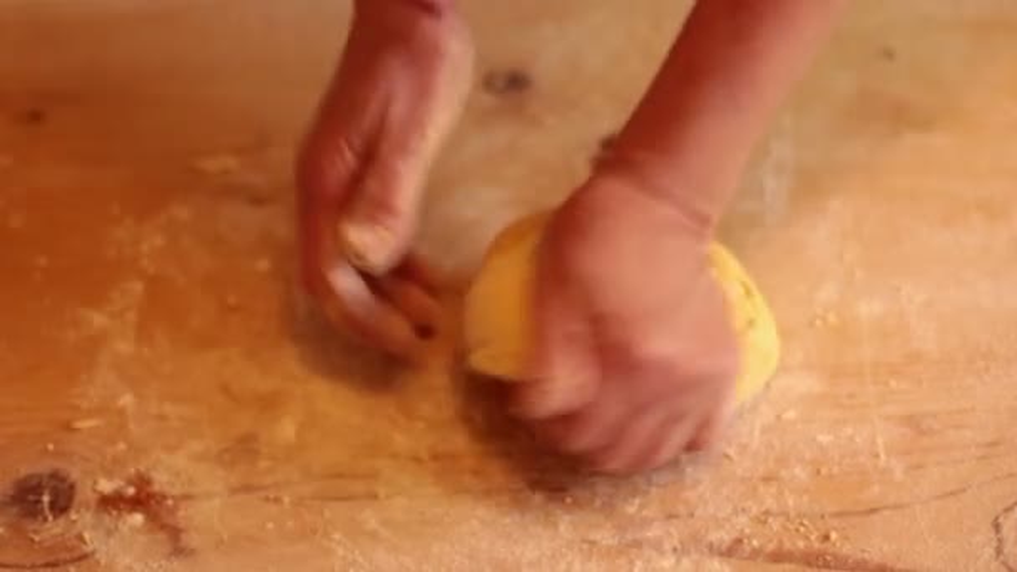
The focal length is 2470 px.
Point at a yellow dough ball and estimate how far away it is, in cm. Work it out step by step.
Position in the image: (514, 311)
Endpoints: (467, 298), (775, 328)
Size in the image = √((775 − 467)² + (328 − 298)²) = 309 px
Actual size ≈ 14.0 cm
Depth = focal length × actual size / size in the image = 2470 × 14.0 / 309 = 111.9 cm
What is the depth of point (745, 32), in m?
1.041
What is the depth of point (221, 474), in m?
1.131
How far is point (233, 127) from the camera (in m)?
1.257
